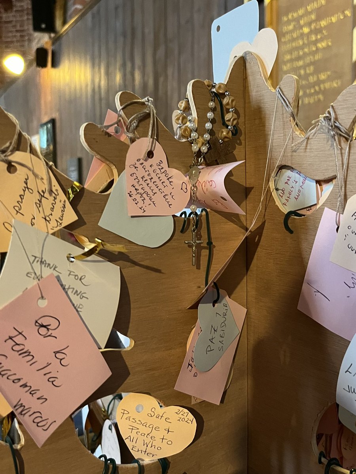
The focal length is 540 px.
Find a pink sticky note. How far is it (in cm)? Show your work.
Pixel: (216, 373)
Endpoints: (193, 396), (239, 305)
Size in the image = √((239 − 193)² + (396 − 305)²) = 102 px
Real size ≈ 8.4 cm
Depth = focal length × real size ÷ size in the image = 540 × 8.4 ÷ 102 = 44.5 cm
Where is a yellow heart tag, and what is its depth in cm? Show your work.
Pixel: (154, 427)
Endpoints: (116, 414), (192, 440)
Size in the image = √((192 − 116)² + (440 − 414)²) = 80 px
Real size ≈ 6.3 cm
Depth = focal length × real size ÷ size in the image = 540 × 6.3 ÷ 80 = 42.5 cm
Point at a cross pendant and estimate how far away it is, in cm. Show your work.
Pixel: (194, 245)
Endpoints: (193, 226), (194, 266)
Size in the image = √((194 − 193)² + (266 − 226)²) = 40 px
Real size ≈ 3.1 cm
Depth = focal length × real size ÷ size in the image = 540 × 3.1 ÷ 40 = 41.9 cm
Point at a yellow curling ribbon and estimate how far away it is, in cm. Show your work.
Pixel: (97, 249)
Endpoints: (67, 256), (124, 245)
Size in the image = √((124 − 67)² + (256 − 245)²) = 58 px
Real size ≈ 4.1 cm
Depth = focal length × real size ÷ size in the image = 540 × 4.1 ÷ 58 = 38.2 cm
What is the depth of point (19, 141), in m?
0.36
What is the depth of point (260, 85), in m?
0.43
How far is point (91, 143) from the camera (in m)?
0.38
